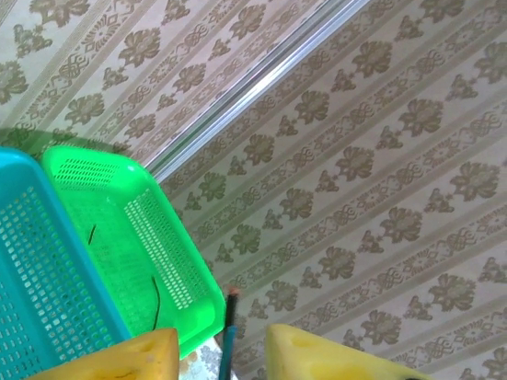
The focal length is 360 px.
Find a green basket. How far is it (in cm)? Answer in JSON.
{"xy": [133, 235], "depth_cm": 72.8}
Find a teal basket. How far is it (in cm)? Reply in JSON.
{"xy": [15, 305], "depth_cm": 45.4}
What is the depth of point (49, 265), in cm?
46.3
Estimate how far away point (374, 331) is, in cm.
67.1
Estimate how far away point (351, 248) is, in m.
0.685
